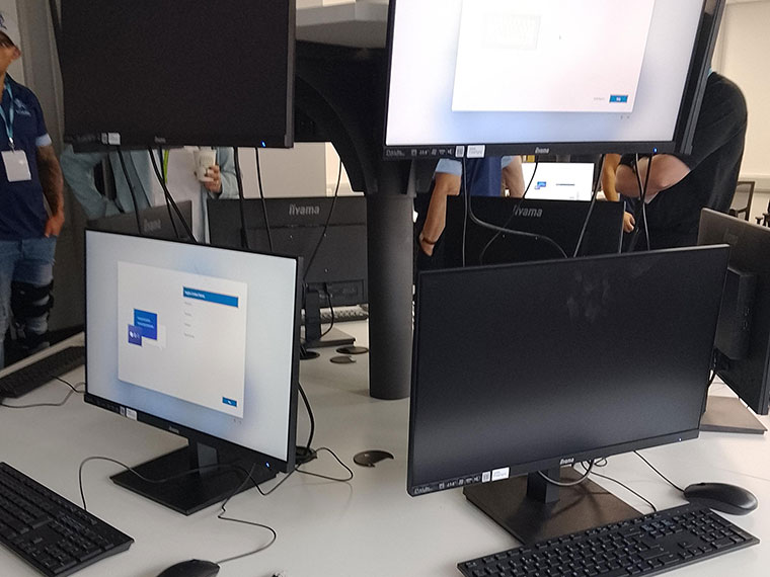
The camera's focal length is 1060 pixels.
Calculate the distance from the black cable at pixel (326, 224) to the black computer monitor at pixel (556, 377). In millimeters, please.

956 mm

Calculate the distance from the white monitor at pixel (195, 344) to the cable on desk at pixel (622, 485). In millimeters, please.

772 mm

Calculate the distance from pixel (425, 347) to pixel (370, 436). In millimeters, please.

490 mm

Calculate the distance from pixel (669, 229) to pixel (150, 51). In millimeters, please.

1669 mm

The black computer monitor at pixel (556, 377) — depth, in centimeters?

168 cm

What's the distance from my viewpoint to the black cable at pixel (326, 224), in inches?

98 in

